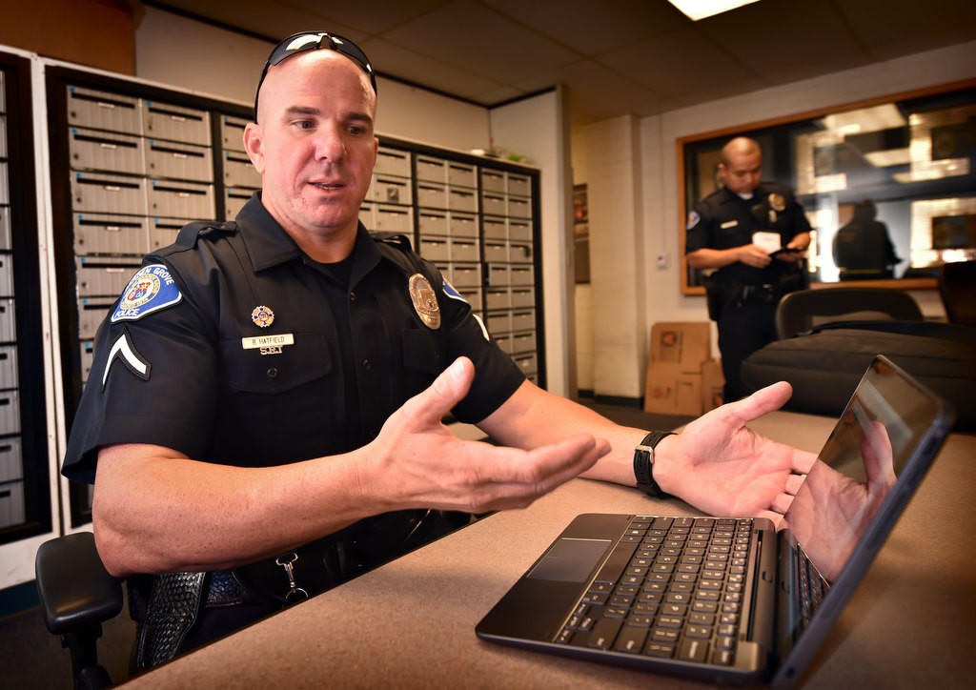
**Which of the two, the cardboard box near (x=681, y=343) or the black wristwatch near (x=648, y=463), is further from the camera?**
The cardboard box.

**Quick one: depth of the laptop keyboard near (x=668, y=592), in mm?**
583 mm.

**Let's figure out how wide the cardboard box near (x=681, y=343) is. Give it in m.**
0.344 m.

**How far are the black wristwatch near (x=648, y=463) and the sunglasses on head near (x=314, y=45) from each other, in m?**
0.724 m.

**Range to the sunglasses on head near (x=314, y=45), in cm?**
102.3 cm.

